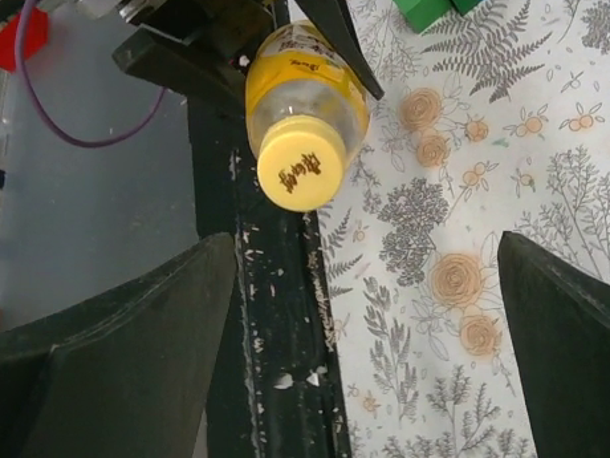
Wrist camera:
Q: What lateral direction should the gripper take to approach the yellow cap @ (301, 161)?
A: left
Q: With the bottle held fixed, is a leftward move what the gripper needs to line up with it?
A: yep
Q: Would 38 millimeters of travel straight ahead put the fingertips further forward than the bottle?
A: nope
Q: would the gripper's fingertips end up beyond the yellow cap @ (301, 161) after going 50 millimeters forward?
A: yep
